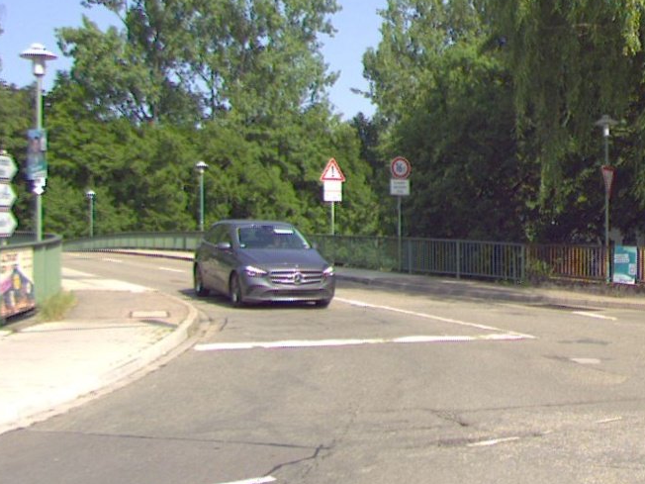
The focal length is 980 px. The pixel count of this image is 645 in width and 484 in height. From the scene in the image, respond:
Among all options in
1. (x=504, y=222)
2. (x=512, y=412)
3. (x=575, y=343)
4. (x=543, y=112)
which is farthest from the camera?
(x=504, y=222)

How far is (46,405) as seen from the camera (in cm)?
897

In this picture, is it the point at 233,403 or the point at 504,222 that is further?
the point at 504,222

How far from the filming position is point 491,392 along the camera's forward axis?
372 inches

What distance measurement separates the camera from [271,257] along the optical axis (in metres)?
18.1

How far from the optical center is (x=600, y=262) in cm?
2265

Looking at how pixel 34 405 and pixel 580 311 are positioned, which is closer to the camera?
pixel 34 405

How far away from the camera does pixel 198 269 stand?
2101 centimetres

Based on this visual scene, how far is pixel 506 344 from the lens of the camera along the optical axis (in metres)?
12.7

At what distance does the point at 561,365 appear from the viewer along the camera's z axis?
11.1 metres

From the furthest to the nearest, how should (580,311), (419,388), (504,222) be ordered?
1. (504,222)
2. (580,311)
3. (419,388)

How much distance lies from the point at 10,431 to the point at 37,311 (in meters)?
7.12

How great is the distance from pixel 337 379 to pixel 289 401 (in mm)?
1245

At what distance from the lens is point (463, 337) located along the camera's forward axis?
1352 centimetres

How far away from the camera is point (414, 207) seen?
31.6 meters

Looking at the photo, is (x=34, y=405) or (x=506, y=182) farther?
(x=506, y=182)

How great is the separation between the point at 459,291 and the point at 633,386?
13.6 metres

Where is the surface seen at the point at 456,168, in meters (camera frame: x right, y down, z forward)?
(4.51, -2.36, 32.78)

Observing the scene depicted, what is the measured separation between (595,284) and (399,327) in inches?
378

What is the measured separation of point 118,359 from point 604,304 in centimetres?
1230

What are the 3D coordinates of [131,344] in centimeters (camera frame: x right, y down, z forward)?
(-210, 113, 1186)

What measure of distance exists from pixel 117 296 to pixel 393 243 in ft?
40.1

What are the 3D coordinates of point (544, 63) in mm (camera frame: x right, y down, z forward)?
(5293, -4124, 23015)
